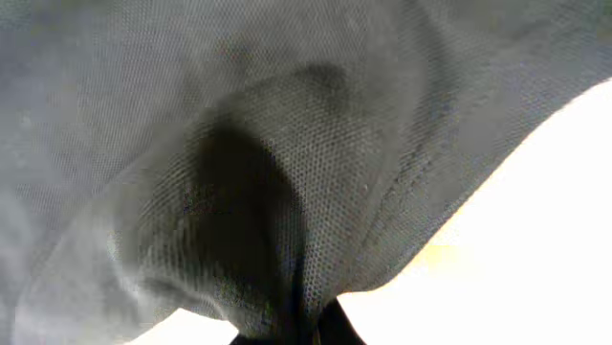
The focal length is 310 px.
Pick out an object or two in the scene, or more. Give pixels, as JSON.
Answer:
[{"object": "mesh fabric", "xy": [287, 163]}]

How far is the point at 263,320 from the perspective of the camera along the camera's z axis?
63mm

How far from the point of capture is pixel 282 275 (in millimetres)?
74
